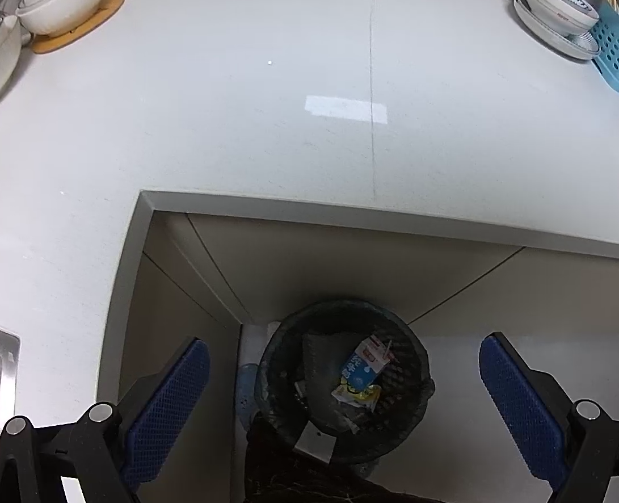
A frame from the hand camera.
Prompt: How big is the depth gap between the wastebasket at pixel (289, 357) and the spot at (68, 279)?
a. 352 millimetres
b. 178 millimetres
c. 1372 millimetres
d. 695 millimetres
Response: a

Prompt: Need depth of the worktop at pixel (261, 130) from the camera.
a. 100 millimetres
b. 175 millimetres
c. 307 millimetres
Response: c

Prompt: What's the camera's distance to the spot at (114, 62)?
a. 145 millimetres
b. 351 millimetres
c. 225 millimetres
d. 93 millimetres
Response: b

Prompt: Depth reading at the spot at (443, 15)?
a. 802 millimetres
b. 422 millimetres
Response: b

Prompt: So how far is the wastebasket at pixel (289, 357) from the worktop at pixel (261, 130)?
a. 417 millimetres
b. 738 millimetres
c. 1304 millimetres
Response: a

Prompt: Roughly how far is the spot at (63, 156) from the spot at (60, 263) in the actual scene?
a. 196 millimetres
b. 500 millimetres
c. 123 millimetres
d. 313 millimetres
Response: c

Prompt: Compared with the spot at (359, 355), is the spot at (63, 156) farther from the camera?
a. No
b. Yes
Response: a

